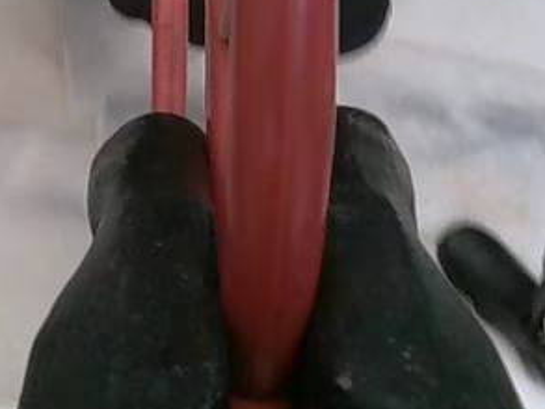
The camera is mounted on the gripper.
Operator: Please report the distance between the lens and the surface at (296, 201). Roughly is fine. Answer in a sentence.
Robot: Along the camera's viewing axis, the surface at (296, 201) is 6 centimeters out.
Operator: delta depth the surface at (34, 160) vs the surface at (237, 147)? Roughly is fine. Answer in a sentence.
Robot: The difference in camera distance, the surface at (34, 160) minus the surface at (237, 147), is 71 centimeters.
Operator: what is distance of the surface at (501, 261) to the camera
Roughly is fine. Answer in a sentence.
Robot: The scene depth at the surface at (501, 261) is 78 centimeters.
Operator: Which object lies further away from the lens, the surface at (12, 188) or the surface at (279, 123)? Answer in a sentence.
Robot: Of the surface at (12, 188) and the surface at (279, 123), the more remote from the camera is the surface at (12, 188).
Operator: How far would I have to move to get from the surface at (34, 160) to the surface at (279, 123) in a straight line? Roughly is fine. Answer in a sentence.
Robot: A string stretched from the surface at (34, 160) to the surface at (279, 123) would measure 75 centimeters.
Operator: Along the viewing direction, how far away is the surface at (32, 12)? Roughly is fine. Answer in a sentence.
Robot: In this image, the depth of the surface at (32, 12) is roughly 80 centimeters.
